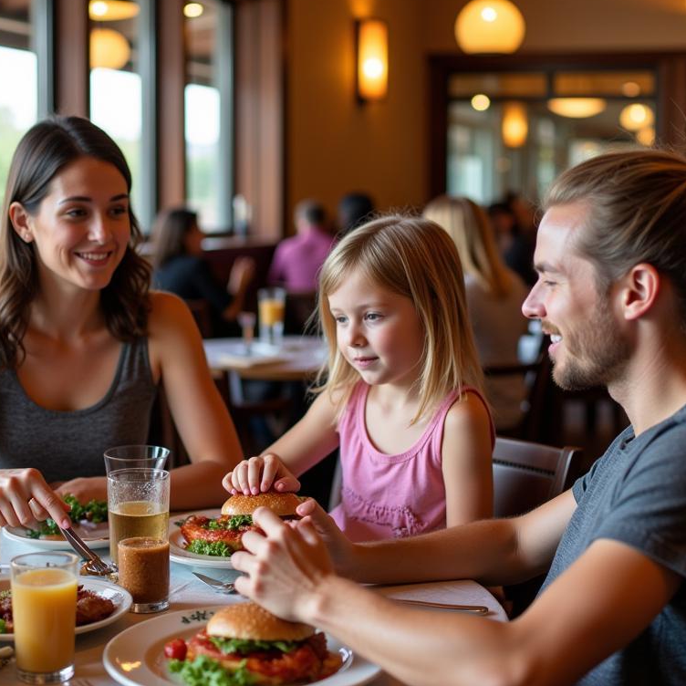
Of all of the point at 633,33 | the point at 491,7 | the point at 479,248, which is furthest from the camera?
the point at 633,33

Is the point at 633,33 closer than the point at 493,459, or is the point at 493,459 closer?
the point at 493,459

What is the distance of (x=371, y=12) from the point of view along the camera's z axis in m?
8.71

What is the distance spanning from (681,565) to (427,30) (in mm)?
9471

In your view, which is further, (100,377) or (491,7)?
(491,7)

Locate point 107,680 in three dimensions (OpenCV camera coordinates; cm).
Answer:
(-27, 39, 131)

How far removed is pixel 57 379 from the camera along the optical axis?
236 cm

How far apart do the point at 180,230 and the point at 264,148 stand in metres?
2.04

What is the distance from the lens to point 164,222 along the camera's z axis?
17.9 ft

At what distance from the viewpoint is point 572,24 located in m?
9.81

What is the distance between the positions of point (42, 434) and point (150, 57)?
435 cm

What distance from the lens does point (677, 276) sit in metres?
1.37

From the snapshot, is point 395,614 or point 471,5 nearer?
point 395,614

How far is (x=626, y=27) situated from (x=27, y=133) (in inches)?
324

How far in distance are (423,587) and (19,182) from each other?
4.23 feet

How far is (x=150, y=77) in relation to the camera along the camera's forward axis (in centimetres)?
625

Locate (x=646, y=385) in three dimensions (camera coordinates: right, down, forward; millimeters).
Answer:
(381, 53, 1422)

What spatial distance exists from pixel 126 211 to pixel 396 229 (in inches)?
25.6

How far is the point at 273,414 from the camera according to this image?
5.39 meters

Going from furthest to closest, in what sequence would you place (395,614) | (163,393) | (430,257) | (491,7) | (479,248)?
1. (491,7)
2. (479,248)
3. (163,393)
4. (430,257)
5. (395,614)

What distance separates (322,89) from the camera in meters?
7.97

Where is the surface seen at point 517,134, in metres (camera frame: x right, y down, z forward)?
(1.61, -1.92, 10.37)

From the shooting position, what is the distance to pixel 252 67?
23.9ft
